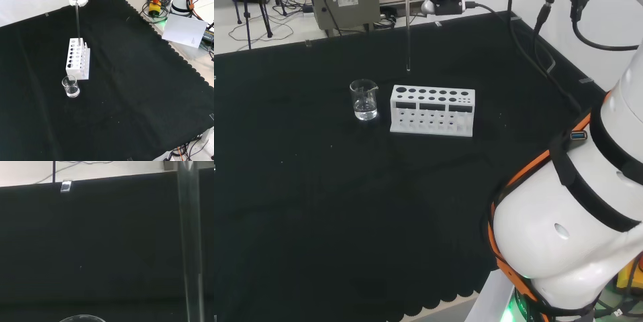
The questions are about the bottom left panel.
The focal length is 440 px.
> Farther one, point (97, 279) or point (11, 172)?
point (11, 172)
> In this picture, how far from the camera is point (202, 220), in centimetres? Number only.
72.0
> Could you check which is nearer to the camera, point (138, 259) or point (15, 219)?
point (138, 259)
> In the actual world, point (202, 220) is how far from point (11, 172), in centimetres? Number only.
209.2
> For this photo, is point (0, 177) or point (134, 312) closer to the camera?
point (134, 312)
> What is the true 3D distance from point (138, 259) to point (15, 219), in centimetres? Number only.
25.8
